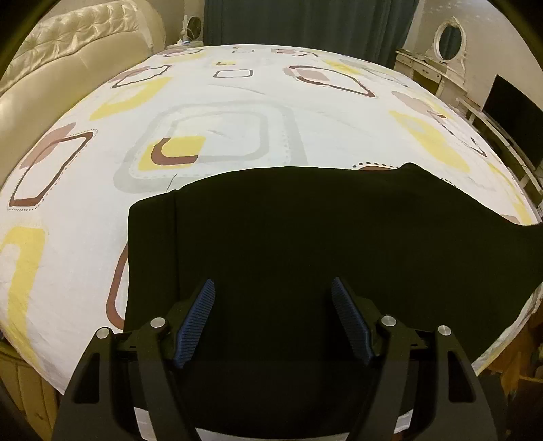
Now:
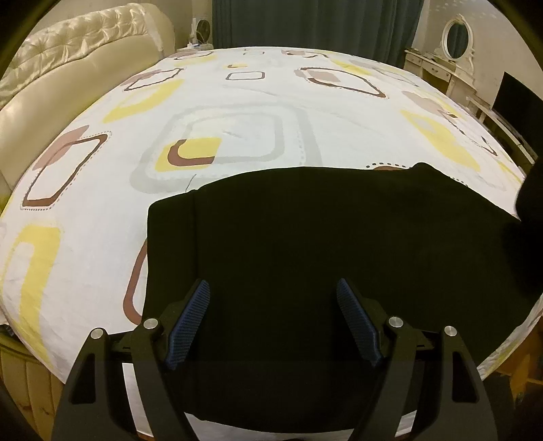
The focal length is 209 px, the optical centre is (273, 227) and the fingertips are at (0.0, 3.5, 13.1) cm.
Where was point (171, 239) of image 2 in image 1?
[151, 242]
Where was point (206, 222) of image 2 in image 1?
[186, 223]
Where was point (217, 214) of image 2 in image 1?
[197, 215]
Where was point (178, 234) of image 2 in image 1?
[157, 237]
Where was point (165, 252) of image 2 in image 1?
[146, 255]
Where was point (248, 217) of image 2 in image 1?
[229, 219]
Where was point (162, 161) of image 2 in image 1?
[145, 160]
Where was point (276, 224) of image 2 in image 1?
[258, 226]
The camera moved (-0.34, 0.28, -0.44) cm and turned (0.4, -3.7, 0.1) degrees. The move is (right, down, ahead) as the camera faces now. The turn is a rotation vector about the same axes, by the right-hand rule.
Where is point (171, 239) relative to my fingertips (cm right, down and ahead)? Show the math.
Match in image 1: (151, 242)
Lens distortion: too large to triangulate
Depth ≈ 14.1 cm
Right of the camera ≈ -7.5 cm
Down from the camera ≈ 0.9 cm
From the fingertips = (right, down, depth) − fingertips = (-7.5, 0.9, 14.1) − (0.0, 3.5, 13.1) = (-7.5, -2.6, 1.0) cm
Between the fingers? no
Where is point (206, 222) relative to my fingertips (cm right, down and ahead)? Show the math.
Match in image 1: (186, 223)
Lens distortion: small
With the camera's turn undone = (186, 223) rotated by (-0.4, 3.7, -0.1) degrees = (201, 225)
Parallax in x = 201 − 206 = -5 px, too small to triangulate
Depth ≈ 14.6 cm
Right of the camera ≈ -4.9 cm
Down from the camera ≈ -0.4 cm
From the fingertips = (right, down, depth) − fingertips = (-4.9, -0.4, 14.6) − (0.0, 3.5, 13.1) = (-4.9, -3.9, 1.5) cm
Between the fingers? no
